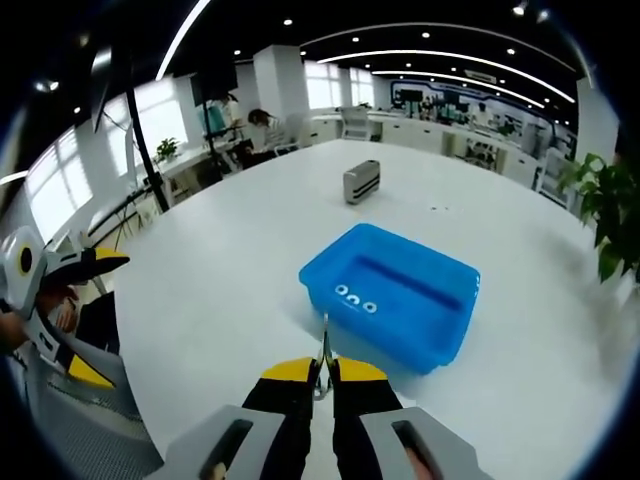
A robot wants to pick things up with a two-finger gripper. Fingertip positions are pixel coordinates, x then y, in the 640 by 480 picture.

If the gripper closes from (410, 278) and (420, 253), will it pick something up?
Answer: Yes

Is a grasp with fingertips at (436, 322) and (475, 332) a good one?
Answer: Yes

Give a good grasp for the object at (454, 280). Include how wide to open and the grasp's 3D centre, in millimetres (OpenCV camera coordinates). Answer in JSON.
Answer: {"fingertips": [[363, 363], [372, 306]], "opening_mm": 63, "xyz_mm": [43, 71, 185]}

